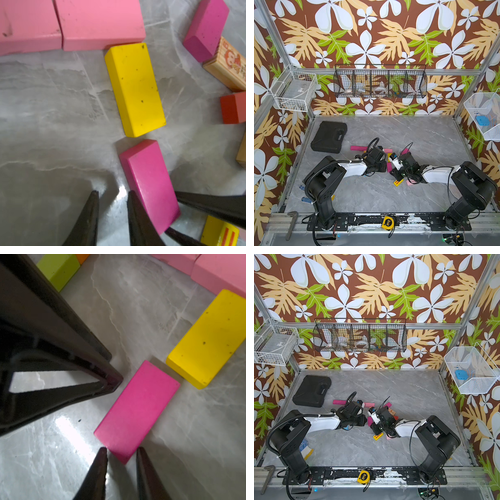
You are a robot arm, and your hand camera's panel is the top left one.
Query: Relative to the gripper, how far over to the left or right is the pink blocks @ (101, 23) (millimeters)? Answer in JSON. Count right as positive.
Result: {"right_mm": -7}
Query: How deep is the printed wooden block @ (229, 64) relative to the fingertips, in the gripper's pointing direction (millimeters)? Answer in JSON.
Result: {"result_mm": 89}
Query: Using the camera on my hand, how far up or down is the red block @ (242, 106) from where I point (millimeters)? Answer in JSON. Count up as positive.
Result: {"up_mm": 35}
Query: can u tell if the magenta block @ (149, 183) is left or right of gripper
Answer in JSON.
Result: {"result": "right"}
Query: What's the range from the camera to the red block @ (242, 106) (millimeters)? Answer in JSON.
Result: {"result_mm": 146}
